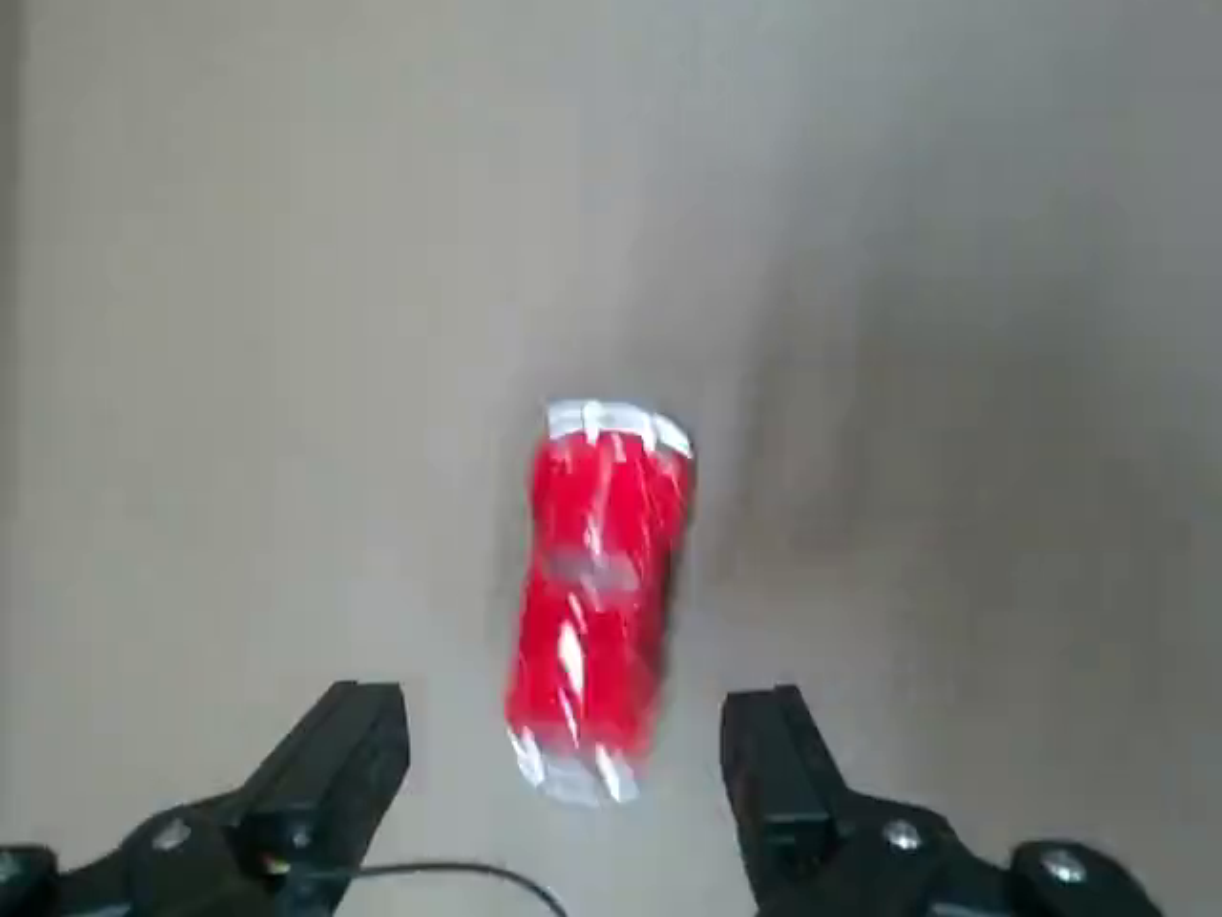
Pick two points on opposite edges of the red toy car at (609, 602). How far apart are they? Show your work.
True size ≈ 4.3 cm
Edges: (522, 592), (668, 610)
Size in the image = √((668 − 522)² + (610 − 592)²) = 147 px
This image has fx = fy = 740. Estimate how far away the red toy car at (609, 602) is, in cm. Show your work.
Depth = focal length × true size / size in the image = 740 × 4.3 / 147 = 21.6 cm
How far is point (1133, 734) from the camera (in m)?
0.20
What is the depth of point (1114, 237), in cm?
19.4
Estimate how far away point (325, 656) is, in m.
0.25
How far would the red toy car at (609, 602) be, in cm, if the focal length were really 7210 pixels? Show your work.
Depth = focal length × true size / size in the image = 7210 × 4.3 / 147 = 210.9 cm
